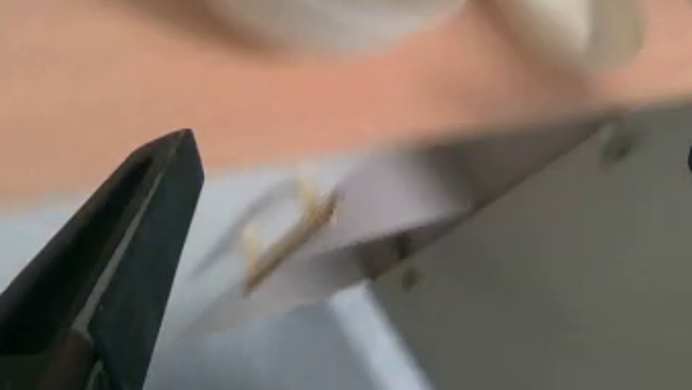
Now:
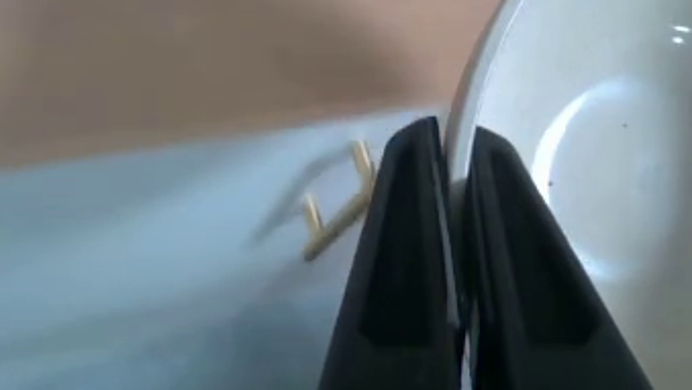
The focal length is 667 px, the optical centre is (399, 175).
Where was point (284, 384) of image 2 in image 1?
out of view
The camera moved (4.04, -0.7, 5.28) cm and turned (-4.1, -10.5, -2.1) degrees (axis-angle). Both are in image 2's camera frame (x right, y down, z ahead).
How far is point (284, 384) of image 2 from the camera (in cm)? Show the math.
In image 1: out of view, so can't triangulate
Depth by eye ≈ 94.5 cm
